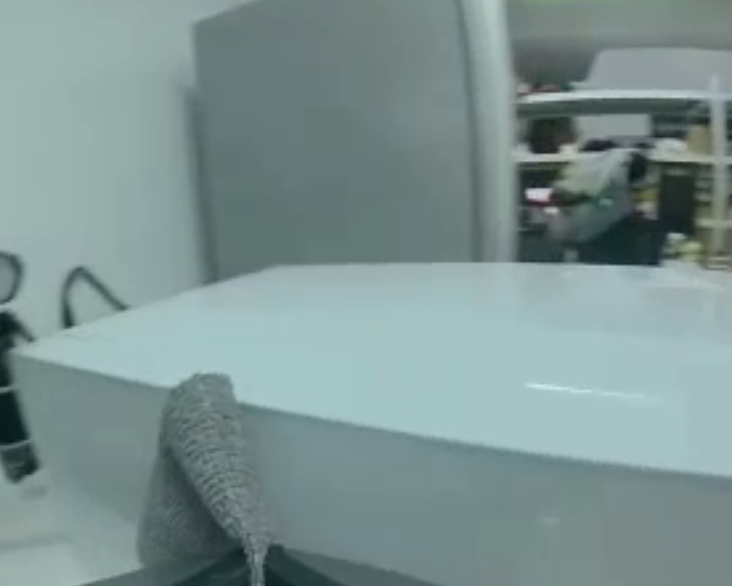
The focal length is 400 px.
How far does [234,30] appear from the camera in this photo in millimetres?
697

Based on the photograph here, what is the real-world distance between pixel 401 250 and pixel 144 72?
26.88 inches

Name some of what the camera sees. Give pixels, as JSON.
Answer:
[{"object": "grey cloth", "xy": [202, 454]}]

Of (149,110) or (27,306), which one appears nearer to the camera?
(27,306)

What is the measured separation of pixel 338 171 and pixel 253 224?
0.199 metres

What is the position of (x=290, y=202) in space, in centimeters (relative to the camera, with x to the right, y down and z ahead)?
(-13.8, -17.3, 75.0)

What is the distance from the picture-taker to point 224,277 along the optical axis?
2.664ft

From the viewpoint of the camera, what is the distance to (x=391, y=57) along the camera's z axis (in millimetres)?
658

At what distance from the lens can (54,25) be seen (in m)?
0.540

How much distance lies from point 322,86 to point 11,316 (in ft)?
2.101

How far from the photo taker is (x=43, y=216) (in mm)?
557

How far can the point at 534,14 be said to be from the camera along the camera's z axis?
10.672ft

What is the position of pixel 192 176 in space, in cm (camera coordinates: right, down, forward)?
(-41.2, -29.7, 91.0)

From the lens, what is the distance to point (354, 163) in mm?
711

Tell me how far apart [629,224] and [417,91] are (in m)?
1.076

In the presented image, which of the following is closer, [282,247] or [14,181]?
[14,181]

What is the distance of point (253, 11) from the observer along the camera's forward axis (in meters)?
0.683
